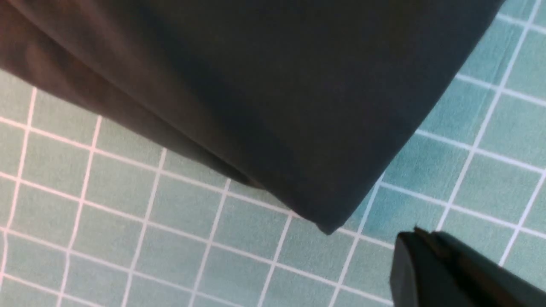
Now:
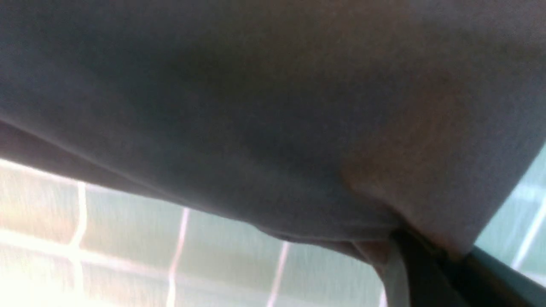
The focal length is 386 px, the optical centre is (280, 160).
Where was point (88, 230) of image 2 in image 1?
[139, 261]
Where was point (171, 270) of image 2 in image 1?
[192, 292]
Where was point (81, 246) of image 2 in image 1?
[132, 272]
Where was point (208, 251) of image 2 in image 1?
[219, 280]
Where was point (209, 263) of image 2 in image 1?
[218, 288]
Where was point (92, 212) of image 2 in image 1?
[144, 249]
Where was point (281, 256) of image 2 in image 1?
[266, 286]
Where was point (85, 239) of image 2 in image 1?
[135, 267]
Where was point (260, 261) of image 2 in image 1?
[252, 289]
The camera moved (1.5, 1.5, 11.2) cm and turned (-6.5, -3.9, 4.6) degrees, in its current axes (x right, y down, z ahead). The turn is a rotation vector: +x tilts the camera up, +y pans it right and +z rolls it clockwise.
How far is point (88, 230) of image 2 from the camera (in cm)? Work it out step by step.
Match in image 1: (139, 261)
Lens distortion: small
Corrected for the turn = (139, 261) rotated by (6.5, 3.9, -4.6) degrees = (177, 223)
Parallax in x = 177 - 88 = 89 px
Pixels from centre = 177 - 280 = -103 px
Depth = (focal length * move right - pixels from centre * move ahead) / parallax = (386 * 1.5 - (-103) * 11.2) / 89 = (579 - (-1153.6)) / 89 = 1732.6 / 89 = 19.5 cm
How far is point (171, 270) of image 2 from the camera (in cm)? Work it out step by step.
Match in image 1: (192, 292)
Lens distortion: small
Corrected for the turn = (192, 292) rotated by (6.5, 3.9, -4.6) degrees = (230, 249)
Parallax in x = 230 - 171 = 59 px
Pixels from centre = 230 - 280 = -50 px
Depth = (focal length * move right - pixels from centre * move ahead) / parallax = (386 * 1.5 - (-50) * 11.2) / 59 = (579 - (-560)) / 59 = 1139 / 59 = 19.3 cm
